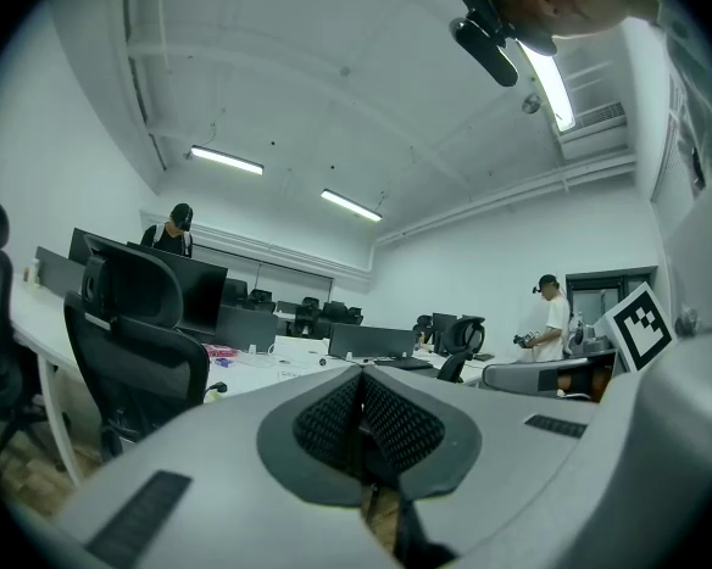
Could you estimate how much farther the surface at (x=460, y=272) is from the camera than the surface at (x=516, y=265), in feet? 2.4 ft.
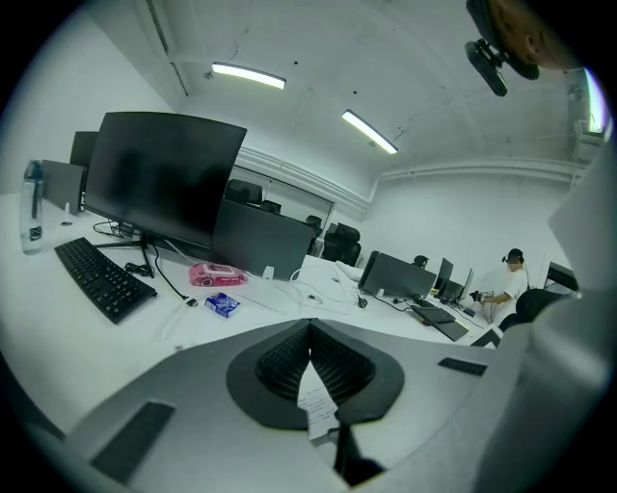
Could you estimate how much farther the surface at (x=376, y=160) is from the camera than the surface at (x=388, y=328), in feet? 8.8 ft.
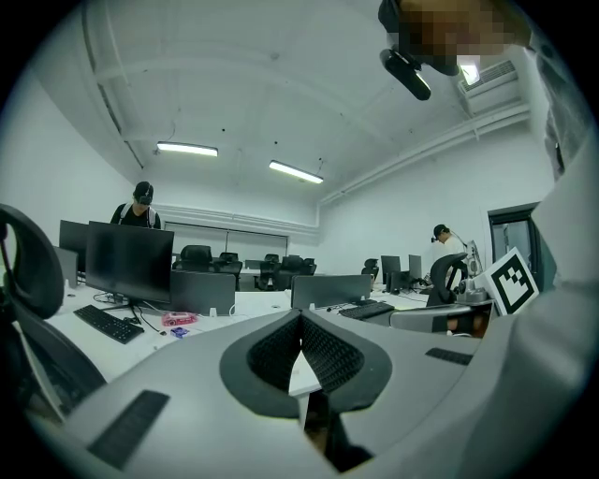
Could you estimate how much farther the surface at (x=300, y=239) is from the camera than the surface at (x=351, y=152), in feet? 5.7 ft.
